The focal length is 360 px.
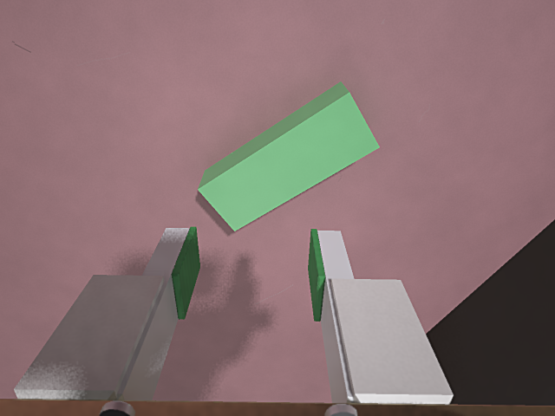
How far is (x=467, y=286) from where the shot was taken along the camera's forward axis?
0.930 ft

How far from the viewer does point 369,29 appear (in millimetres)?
190

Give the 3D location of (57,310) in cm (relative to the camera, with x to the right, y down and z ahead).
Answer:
(-17.7, 8.3, 29.1)

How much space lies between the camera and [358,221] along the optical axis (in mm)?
251

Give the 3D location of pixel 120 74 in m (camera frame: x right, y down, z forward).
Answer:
(-0.087, -0.074, 0.199)

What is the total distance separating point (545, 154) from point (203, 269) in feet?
0.792

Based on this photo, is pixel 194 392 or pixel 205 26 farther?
pixel 194 392

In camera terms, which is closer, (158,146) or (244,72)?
(244,72)

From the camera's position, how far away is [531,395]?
1.678ft

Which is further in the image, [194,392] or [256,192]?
[194,392]

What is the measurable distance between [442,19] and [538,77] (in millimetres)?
67

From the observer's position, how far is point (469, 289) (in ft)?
0.936

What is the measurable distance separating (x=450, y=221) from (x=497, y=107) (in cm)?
7.9

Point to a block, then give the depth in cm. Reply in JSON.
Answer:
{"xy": [288, 158], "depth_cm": 19.8}

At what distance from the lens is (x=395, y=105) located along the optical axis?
0.689ft

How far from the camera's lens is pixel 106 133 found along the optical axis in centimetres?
21.6

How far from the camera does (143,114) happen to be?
0.211 meters

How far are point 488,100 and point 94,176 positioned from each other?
0.243 m
